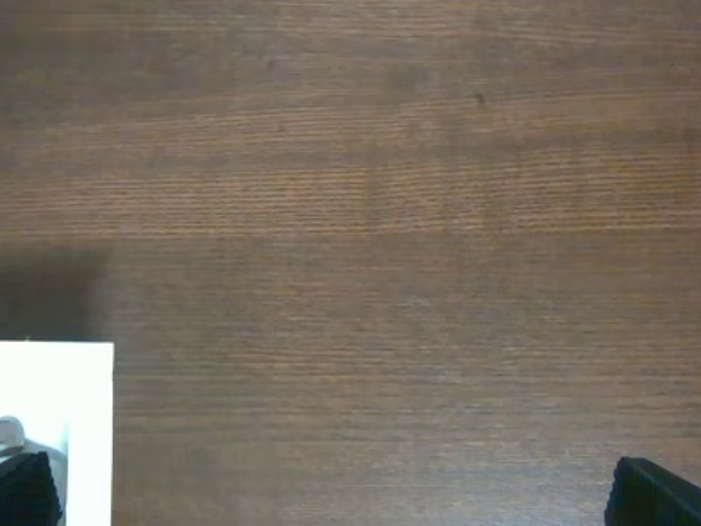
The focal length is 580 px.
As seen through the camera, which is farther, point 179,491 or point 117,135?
point 117,135

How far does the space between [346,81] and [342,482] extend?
0.207m

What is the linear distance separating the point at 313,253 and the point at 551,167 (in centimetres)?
13.2

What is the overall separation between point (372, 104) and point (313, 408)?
0.161 metres

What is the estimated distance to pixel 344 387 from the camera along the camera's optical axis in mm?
290

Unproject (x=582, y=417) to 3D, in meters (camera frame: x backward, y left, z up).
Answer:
(-0.291, -0.115, -0.077)

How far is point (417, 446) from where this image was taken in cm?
28.7

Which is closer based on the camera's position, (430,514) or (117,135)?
(430,514)

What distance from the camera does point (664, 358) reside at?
0.296m

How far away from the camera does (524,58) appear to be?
31.5 centimetres

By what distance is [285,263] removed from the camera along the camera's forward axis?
0.298m

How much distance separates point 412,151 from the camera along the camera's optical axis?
1.007ft

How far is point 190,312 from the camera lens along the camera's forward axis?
0.294 m

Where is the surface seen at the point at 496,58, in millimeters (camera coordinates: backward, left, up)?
(-315, -78, 109)

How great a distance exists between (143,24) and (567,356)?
11.22 inches

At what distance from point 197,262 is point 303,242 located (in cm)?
5.5

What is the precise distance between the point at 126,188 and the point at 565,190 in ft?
0.755

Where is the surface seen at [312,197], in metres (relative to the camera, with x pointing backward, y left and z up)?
(-0.303, 0.020, 0.034)

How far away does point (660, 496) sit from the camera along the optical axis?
8.2 cm

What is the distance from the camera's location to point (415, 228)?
0.990ft
